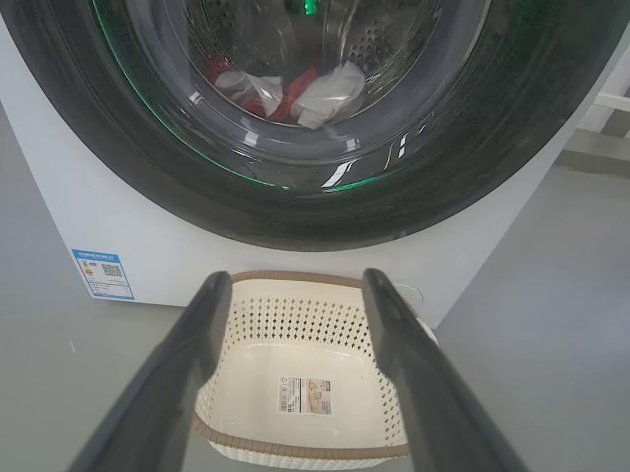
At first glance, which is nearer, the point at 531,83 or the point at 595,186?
the point at 531,83

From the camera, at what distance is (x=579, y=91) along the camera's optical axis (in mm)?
278

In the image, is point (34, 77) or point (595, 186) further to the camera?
point (595, 186)

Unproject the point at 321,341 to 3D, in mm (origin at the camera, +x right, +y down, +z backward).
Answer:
(10, 176, -555)

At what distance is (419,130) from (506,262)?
2.042ft

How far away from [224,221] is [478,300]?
576mm

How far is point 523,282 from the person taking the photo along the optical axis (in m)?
0.78

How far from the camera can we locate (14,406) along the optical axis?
0.42m

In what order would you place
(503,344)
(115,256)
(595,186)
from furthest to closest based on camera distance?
(595,186) → (503,344) → (115,256)

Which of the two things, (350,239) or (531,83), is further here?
(350,239)

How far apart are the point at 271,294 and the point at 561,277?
0.72 metres

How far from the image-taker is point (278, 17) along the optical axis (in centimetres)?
36.9

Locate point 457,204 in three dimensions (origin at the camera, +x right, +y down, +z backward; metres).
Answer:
(0.143, -0.031, -0.347)

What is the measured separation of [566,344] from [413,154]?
58.4cm

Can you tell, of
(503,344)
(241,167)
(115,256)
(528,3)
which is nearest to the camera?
(528,3)

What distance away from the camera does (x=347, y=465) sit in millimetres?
358

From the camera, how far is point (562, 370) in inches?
23.94

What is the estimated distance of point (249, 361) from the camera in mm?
524

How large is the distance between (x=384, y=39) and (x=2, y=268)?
73.6 cm

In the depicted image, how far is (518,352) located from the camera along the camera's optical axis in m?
0.62

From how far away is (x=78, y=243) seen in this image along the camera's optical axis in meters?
0.45

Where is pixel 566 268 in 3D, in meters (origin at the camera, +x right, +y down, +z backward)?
(0.613, 0.080, -0.836)

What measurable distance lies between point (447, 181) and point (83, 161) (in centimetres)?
39.0
